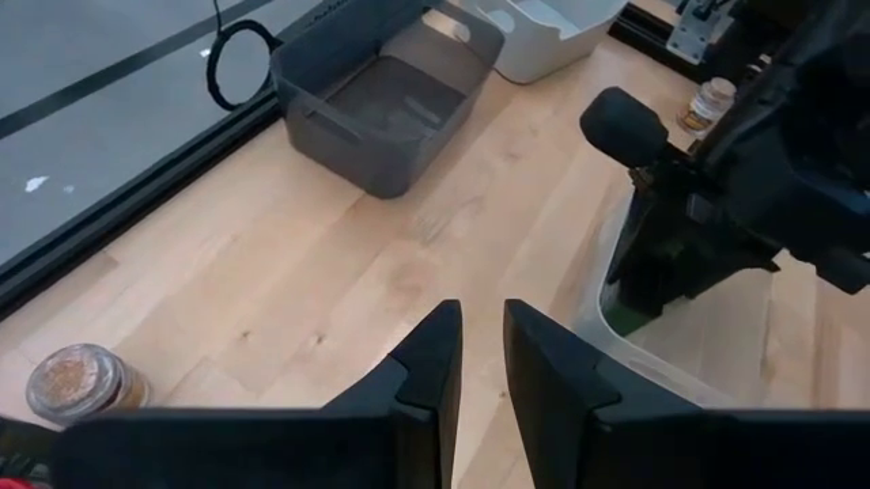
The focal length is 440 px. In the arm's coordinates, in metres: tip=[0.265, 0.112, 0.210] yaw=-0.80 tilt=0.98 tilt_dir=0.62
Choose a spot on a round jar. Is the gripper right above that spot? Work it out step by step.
Round jar: pixel (83, 382)
Where the gripper would land: (380, 466)
Gap right in the image: about -0.159 m
Gap up in the image: about 0.024 m
Image right, in the arm's axes = (cos(yaw), sin(yaw)) = (cos(-0.80), sin(-0.80)) = (0.697, -0.717)
Image up, in the arm's axes = (-sin(yaw), cos(yaw)) = (0.717, 0.697)
Move = gap right * image right + gap up * image up = -0.159 * (0.697, -0.717) + 0.024 * (0.717, 0.697) = (-0.094, 0.131) m
New position = tip + move = (0.265, 0.112) + (-0.094, 0.131) = (0.171, 0.243) m
Distance to move = sqrt((-0.094)^2 + 0.131^2) = 0.161 m
Lined up (within 0.02 m)? 0.161 >= 0.02, so no
